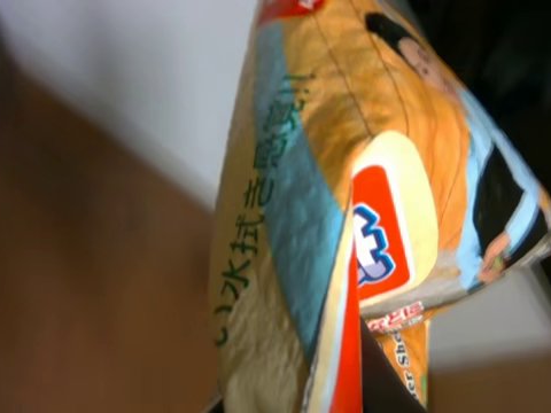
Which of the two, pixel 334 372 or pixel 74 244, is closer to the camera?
pixel 334 372

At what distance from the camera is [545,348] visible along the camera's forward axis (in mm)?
923

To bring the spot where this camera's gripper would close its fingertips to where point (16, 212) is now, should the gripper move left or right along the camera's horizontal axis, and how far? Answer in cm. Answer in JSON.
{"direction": "left", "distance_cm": 27.6}

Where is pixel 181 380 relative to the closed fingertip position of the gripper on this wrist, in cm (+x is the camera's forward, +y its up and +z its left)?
(38.9, -18.7, 12.6)

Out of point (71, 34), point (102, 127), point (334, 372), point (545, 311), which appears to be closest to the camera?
point (334, 372)

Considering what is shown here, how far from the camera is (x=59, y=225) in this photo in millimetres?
439

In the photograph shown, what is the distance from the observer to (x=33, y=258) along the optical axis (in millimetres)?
409

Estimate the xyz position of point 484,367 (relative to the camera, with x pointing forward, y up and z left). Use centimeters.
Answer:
(98.2, -45.2, -58.5)

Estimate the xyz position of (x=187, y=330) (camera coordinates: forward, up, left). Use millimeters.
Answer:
(515, -168, 117)

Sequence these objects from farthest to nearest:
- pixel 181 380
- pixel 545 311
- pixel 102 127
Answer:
pixel 545 311, pixel 102 127, pixel 181 380

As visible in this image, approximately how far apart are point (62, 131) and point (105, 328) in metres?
0.24

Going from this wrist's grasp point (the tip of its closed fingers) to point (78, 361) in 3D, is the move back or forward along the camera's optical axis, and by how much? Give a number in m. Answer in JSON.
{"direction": "forward", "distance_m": 0.312}

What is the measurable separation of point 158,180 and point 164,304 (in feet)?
0.58

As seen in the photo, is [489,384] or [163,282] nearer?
[163,282]

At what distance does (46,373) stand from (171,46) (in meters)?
0.36

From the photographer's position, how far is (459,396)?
98.0 centimetres

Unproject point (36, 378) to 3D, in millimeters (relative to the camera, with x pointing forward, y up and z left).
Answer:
(377, -164, 227)

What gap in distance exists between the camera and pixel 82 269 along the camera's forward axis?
0.44 m

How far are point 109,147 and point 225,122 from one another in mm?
160

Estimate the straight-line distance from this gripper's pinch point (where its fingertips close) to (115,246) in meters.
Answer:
0.44

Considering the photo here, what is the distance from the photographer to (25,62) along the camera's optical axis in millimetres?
473

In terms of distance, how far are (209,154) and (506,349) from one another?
37.88 inches

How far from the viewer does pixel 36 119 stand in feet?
1.51

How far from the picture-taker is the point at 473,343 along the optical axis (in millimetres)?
962

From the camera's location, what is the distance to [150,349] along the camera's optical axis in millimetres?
469

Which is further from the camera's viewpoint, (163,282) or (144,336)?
(163,282)

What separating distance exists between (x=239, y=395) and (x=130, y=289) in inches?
17.83
